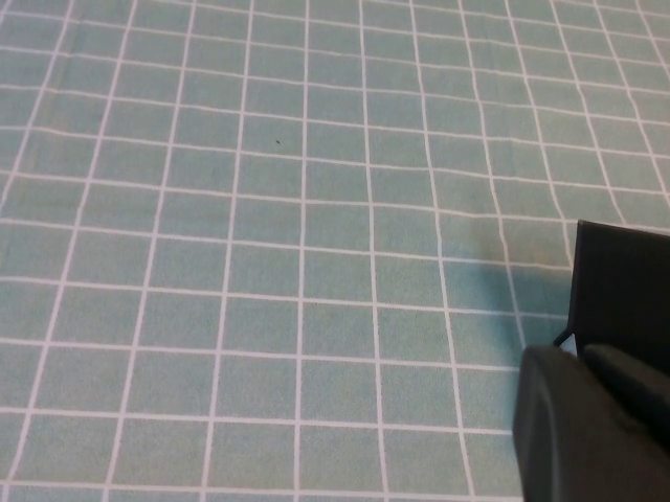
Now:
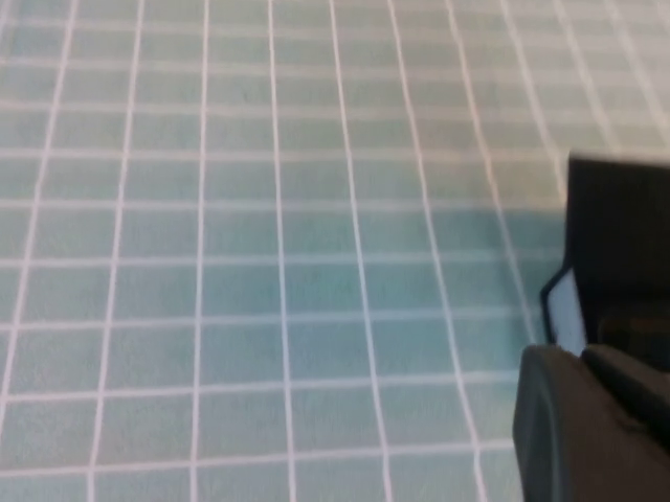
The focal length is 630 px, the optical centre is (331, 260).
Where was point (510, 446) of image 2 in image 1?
[506, 498]
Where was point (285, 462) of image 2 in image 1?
[290, 496]
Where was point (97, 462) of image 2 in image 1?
[113, 481]
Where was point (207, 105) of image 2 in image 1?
[242, 148]
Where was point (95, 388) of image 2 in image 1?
[117, 409]
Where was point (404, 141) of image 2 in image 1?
[424, 197]
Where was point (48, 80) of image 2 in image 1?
[96, 113]
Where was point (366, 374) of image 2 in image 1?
[373, 419]
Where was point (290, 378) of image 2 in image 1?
[301, 415]
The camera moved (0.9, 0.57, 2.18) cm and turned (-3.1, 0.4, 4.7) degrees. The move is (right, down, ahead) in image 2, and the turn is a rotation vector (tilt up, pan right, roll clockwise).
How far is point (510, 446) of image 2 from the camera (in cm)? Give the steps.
In image 1: (506, 498)
Lens distortion: small
Corrected for the turn = (506, 498) rotated by (3.1, -0.4, -4.7) degrees = (515, 445)
Shift in x = 515 - 510 = 5 px, too small to triangulate
Estimated depth ~ 33.3 cm
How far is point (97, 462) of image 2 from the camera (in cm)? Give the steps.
In image 1: (113, 481)
Lens distortion: small
Corrected for the turn = (113, 481) rotated by (3.1, -0.4, -4.7) degrees = (129, 461)
Shift in x = 129 - 97 = 32 px
Pixels from centre = 129 - 331 = -202 px
Depth = (focal length * move right - pixels from centre * move ahead) / shift = (630 * 0.9 - (-202) * 2.18) / 32 = (567 - (-440.36)) / 32 = 1007.36 / 32 = 31.5 cm
